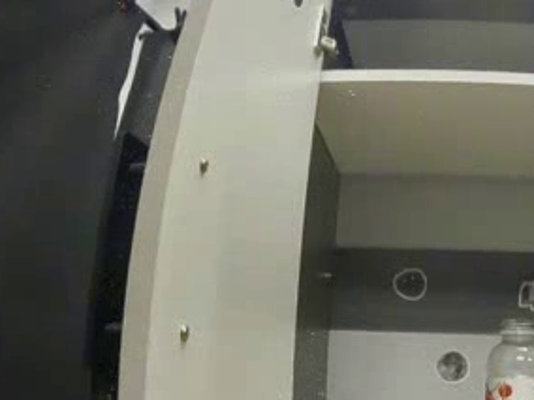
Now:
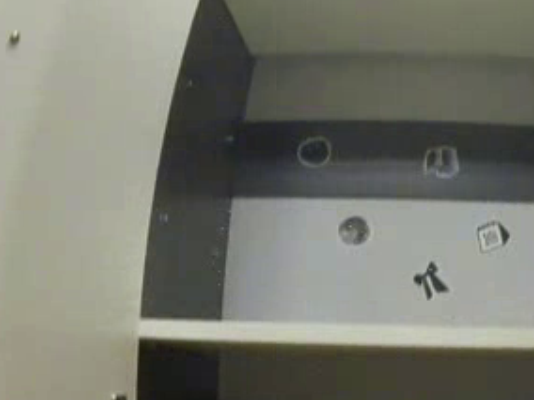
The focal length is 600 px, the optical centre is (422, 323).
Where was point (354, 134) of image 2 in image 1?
[449, 264]
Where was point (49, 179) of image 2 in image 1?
out of view
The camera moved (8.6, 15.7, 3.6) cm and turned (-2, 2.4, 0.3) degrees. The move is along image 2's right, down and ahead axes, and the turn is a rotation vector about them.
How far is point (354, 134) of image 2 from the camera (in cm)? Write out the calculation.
In image 1: (449, 264)
Lens distortion: too large to triangulate
Estimated depth ≈ 70.5 cm
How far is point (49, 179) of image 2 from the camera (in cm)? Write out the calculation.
In image 1: out of view, so can't triangulate
Estimated depth ≈ 28.7 cm
